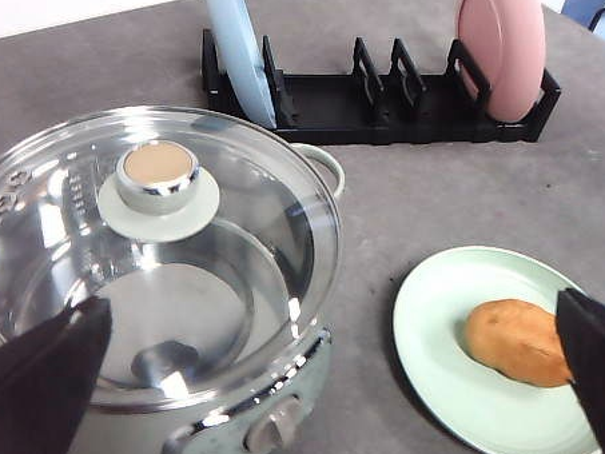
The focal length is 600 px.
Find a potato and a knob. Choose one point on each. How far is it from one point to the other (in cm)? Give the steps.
Potato: at (509, 335), depth ~ 48.7 cm
Knob: at (273, 430), depth ~ 34.7 cm
Offset in the image plane ~ 17.4 cm
Depth offset = 48.7 - 34.7 = 14.0 cm
Straight-line distance = sqrt(offset in the image plane**2 + depth offset**2) = sqrt(17.4**2 + 14.0**2) = 22.3 cm
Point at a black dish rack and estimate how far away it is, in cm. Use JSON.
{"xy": [365, 106], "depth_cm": 74.0}
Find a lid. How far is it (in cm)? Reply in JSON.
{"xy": [180, 215], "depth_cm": 35.1}
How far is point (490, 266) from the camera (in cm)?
58.6
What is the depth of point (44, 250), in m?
0.418
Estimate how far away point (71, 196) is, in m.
0.428
